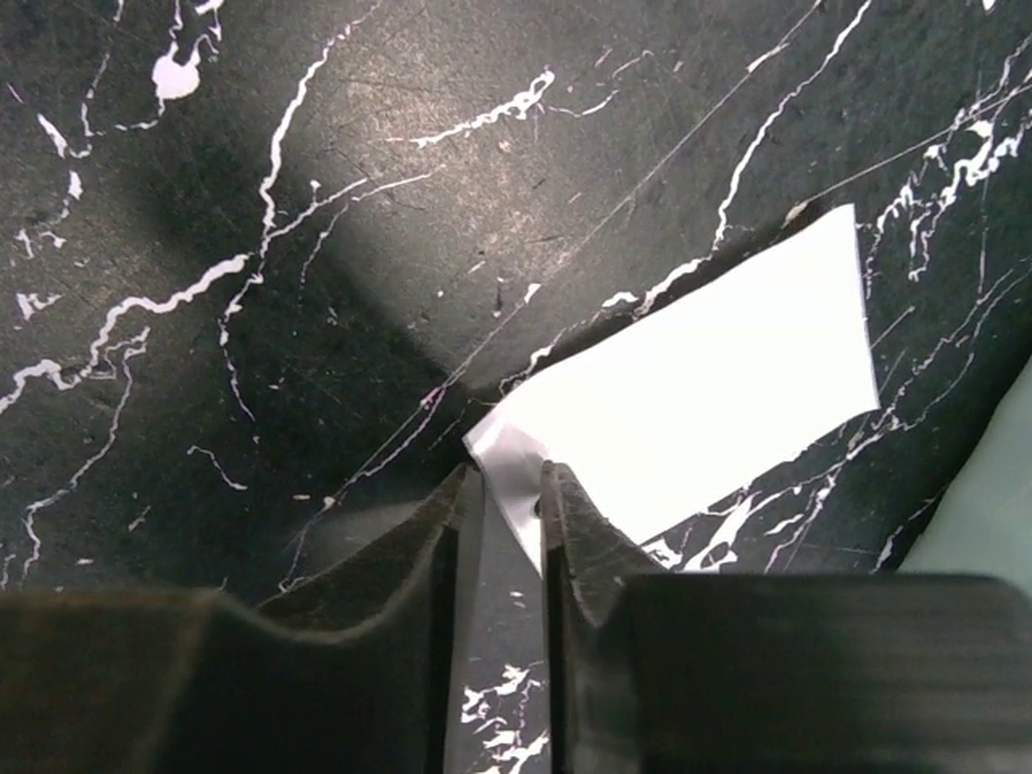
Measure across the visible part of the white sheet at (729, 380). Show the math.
Physical size ≈ 10.1 cm
Edge pixels: (500, 507), (864, 307)
Size in pixels = sqrt((864 - 500)^2 + (507 - 307)^2) = 415 px
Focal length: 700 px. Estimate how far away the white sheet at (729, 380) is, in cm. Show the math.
Distance = focal length * physical size / size in pixels = 700 * 10.1 / 415 = 17.0 cm
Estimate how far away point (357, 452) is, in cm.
14.0
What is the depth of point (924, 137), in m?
0.16
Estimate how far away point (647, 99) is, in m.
0.13
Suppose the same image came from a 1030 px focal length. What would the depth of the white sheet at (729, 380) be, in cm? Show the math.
Distance = focal length * physical size / size in pixels = 1030 * 10.1 / 415 = 25.1 cm
